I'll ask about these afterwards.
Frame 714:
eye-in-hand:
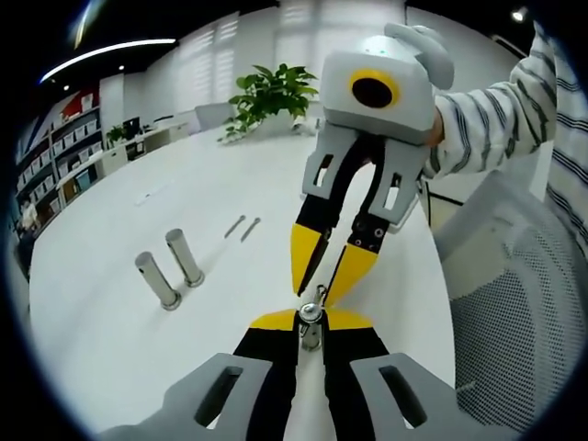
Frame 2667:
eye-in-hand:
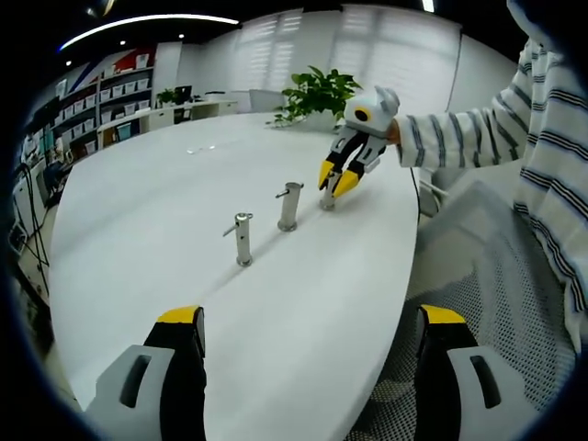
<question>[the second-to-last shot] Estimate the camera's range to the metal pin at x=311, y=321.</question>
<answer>10.5 centimetres</answer>
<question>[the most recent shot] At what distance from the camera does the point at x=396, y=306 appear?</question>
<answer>19.4 centimetres</answer>
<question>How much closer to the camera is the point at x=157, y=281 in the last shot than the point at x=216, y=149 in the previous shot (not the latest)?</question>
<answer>46.9 centimetres</answer>
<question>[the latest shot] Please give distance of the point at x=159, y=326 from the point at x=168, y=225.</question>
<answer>21.0 centimetres</answer>
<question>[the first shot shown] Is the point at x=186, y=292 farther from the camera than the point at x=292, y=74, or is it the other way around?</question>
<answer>the point at x=292, y=74</answer>
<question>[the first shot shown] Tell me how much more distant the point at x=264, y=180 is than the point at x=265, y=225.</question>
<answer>12.7 centimetres</answer>
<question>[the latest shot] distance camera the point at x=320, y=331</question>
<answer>16.2 centimetres</answer>
